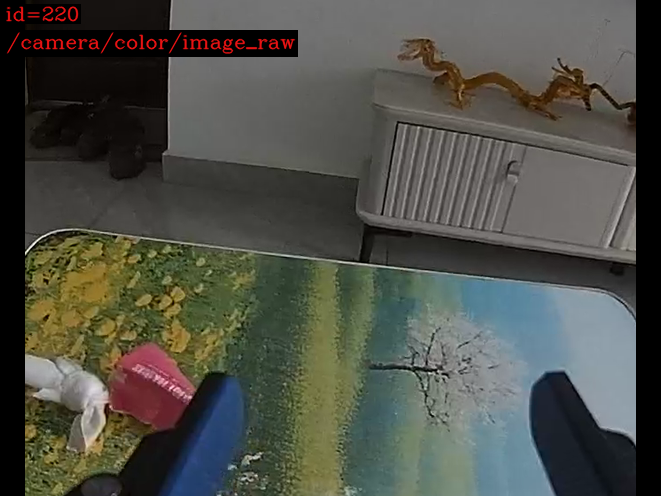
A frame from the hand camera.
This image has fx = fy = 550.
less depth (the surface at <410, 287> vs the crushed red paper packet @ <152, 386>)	the crushed red paper packet @ <152, 386>
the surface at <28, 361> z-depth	30.5 centimeters
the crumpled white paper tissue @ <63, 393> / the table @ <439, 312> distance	29.8 centimeters
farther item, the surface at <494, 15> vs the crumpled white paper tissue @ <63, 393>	the surface at <494, 15>
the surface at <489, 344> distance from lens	41.5 centimeters
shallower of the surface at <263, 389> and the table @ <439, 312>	the surface at <263, 389>
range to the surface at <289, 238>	139.0 centimeters
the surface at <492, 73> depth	122.9 centimeters
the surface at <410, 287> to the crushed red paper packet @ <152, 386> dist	24.6 centimeters
